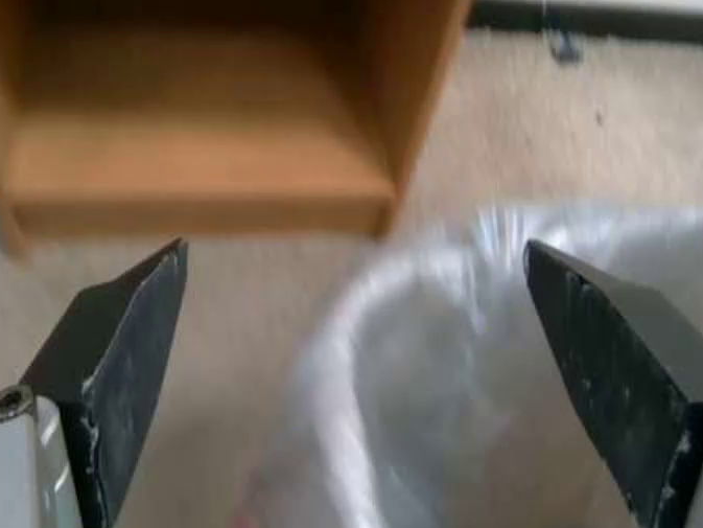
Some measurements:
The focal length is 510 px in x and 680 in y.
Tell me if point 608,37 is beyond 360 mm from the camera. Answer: yes
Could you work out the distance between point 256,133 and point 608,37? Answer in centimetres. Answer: I'd say 65.2 cm.
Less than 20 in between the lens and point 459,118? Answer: no
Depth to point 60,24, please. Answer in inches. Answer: 20.4 in.
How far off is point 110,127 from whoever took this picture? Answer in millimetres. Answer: 474 mm from the camera.
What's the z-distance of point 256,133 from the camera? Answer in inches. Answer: Somewhere near 20.2 in.
